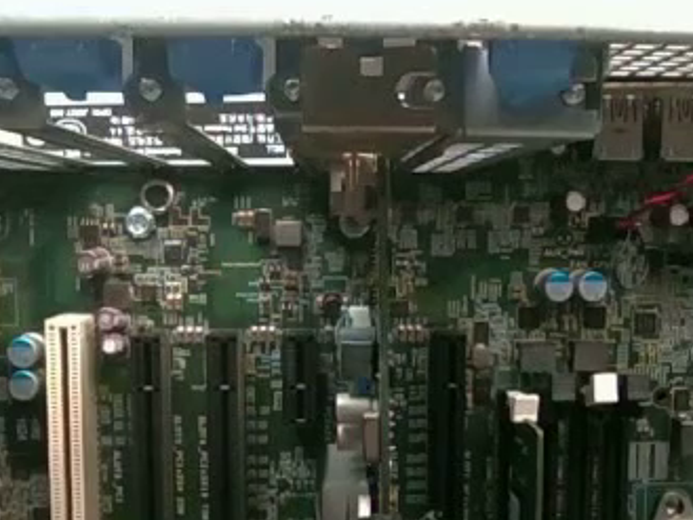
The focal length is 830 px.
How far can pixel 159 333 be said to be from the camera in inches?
8.98

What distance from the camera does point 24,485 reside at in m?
0.230

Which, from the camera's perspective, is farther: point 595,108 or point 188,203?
point 188,203

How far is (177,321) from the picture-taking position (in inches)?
9.05

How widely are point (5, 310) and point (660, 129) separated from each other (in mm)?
183

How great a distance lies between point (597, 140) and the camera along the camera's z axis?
0.215m

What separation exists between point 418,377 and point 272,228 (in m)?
0.058

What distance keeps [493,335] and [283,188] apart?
72 millimetres

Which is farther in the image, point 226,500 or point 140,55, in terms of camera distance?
point 226,500

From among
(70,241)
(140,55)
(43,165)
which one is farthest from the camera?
(70,241)

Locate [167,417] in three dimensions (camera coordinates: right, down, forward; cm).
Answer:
(-4.9, 4.4, 22.9)

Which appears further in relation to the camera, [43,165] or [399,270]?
[399,270]

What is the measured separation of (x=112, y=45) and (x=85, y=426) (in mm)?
138

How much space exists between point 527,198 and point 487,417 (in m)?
0.063

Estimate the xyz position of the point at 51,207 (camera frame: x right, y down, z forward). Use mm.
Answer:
(-80, -14, 227)

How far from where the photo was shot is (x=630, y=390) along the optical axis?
21.6 centimetres

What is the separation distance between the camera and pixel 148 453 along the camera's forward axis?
230 mm

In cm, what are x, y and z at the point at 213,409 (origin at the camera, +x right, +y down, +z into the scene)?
(-3.6, 4.1, 22.8)

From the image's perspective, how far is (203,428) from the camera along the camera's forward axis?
23.1 cm

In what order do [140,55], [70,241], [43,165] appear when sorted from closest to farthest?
[140,55], [43,165], [70,241]

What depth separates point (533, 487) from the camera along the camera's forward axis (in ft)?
0.672

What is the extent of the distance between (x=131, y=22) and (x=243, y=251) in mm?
152

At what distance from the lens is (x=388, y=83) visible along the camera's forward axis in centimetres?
11.6
